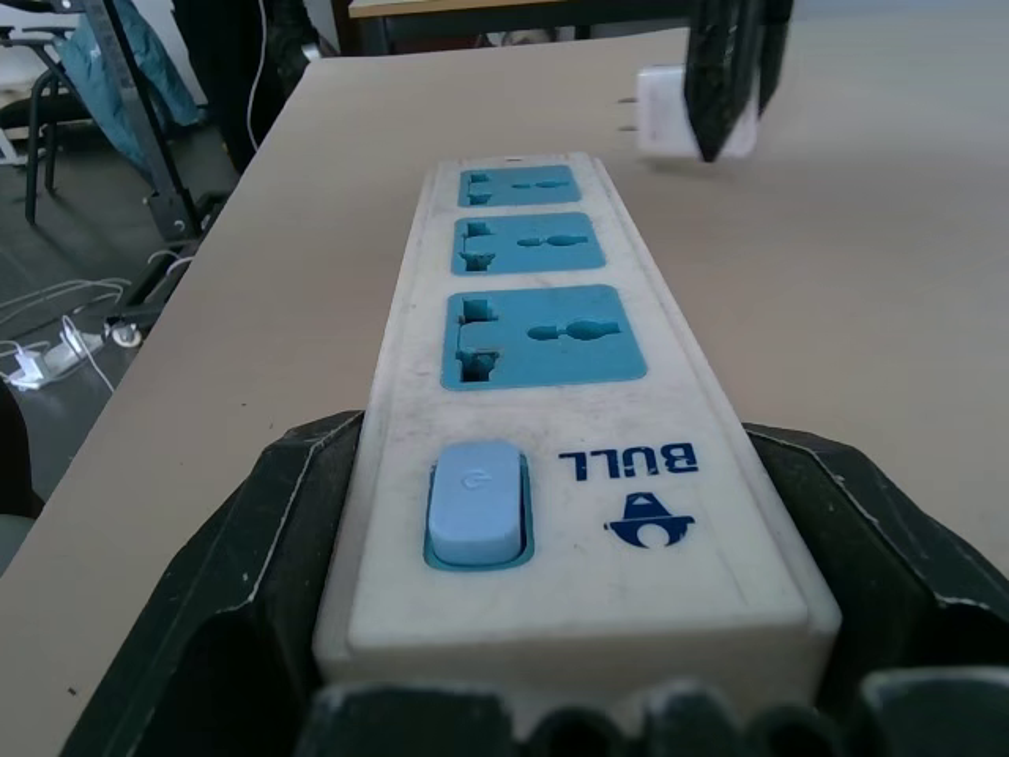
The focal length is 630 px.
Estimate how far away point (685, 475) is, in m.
0.078
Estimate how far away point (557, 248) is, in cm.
14.3
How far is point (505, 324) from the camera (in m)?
0.114
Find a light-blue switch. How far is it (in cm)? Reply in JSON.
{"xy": [475, 513], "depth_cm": 7.1}
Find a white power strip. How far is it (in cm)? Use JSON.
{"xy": [656, 566], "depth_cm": 6.8}
